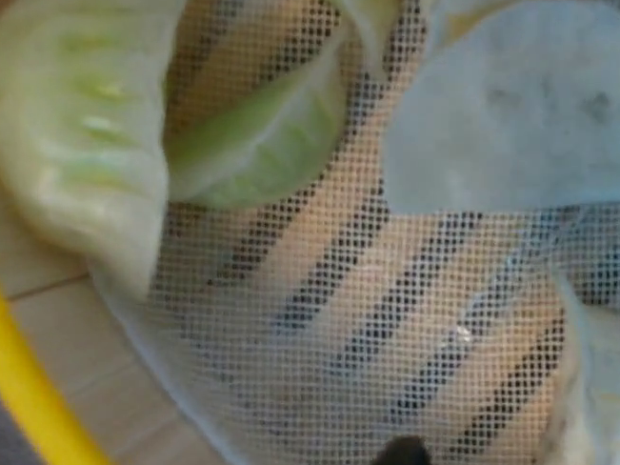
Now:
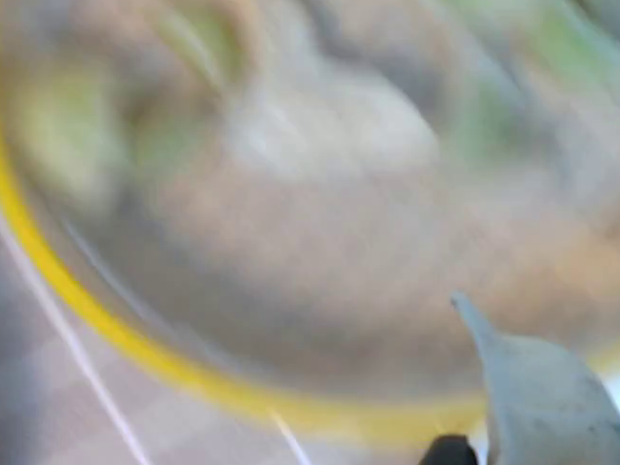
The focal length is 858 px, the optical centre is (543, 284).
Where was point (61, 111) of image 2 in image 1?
[48, 105]
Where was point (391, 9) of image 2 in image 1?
out of view
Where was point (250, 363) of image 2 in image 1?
out of view
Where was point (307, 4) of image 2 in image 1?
out of view
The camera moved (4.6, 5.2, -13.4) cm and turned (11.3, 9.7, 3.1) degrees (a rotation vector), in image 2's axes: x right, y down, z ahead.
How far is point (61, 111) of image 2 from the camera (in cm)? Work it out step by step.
Same point in image 1: (48, 105)
Lens distortion: small
With the camera's turn undone = (48, 105) rotated by (-11.3, -9.7, -3.1) degrees = (-162, 300)
Parallax in x = -162 - 61 = -223 px
Pixels from centre = -162 - 543 = -705 px
Depth = (focal length · move right - pixels from centre · move ahead) / parallax = (858 · 4.6 - (-705) · (-13.4)) / (-223) = (3946.8 - 9447) / (-223) = -5500.2 / (-223) = 24.7 cm
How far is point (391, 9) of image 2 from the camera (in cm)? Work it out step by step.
Same point in image 1: out of view, so can't triangulate
Depth ≈ 27.1 cm
